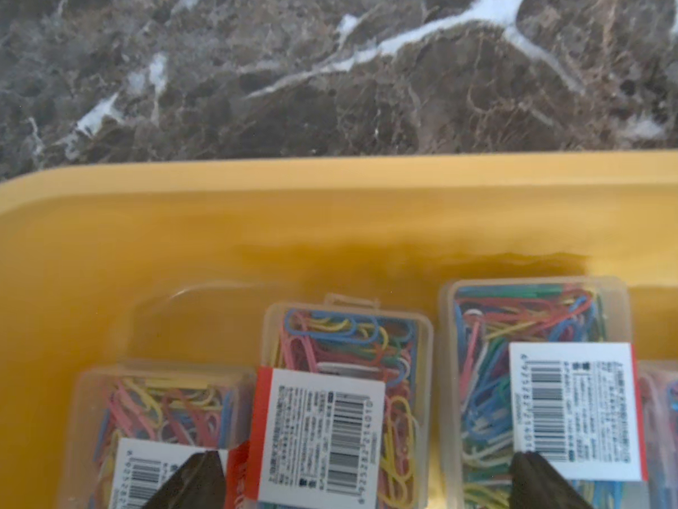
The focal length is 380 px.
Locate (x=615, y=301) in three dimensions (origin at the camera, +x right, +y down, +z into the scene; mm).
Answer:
(77, 12, 100)

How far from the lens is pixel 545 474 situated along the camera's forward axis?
0.269 ft

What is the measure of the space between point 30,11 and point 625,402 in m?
0.253

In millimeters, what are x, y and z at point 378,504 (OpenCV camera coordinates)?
(11, 62, 100)

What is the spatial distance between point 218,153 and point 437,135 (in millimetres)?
82

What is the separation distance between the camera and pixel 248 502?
10.4 cm

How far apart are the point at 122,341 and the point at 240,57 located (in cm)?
10.8

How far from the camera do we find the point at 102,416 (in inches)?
4.50

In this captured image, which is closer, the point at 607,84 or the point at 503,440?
the point at 503,440

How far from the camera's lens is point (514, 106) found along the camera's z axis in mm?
135

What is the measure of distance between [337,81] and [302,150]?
0.093 ft

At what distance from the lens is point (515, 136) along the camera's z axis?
0.439ft

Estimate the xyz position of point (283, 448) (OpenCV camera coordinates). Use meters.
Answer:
(-0.015, 0.049, 0.103)

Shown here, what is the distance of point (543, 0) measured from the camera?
0.139 meters

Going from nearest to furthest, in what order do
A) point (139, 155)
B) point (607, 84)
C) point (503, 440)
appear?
point (503, 440) < point (607, 84) < point (139, 155)

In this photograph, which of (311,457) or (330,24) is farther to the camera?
(330,24)

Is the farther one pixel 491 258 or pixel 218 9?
pixel 218 9

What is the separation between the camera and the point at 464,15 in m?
0.142

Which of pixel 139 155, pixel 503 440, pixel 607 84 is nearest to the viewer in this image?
pixel 503 440

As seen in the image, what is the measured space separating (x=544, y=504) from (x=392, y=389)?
0.135ft

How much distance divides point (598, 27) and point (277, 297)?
14.9cm

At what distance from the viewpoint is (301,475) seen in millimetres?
102

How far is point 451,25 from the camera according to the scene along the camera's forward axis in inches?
5.61
